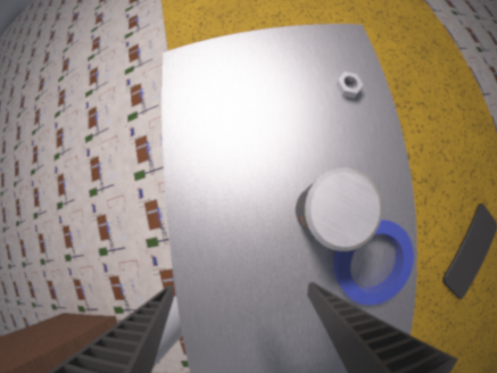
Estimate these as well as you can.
Up-down offset from the TCP line to the roll of tape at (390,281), per the wrist camera (cm)? 6.8 cm down.
Is the roll of tape found on the right side of the jaws from the camera's view? Yes.
what in-plane offset gets the end effector aligned with the nut in the wrist cam view
In cm, please. 17.2 cm right and 20.1 cm up.
